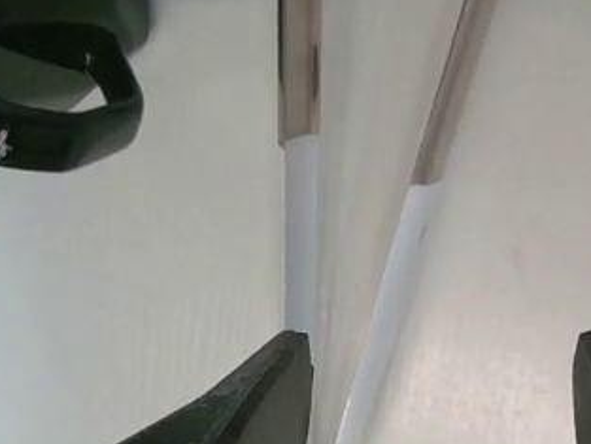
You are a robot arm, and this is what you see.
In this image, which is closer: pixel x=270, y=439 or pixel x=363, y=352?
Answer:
Pixel x=270, y=439
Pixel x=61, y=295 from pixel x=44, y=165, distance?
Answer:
15.3 centimeters
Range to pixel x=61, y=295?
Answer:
34.0 centimeters
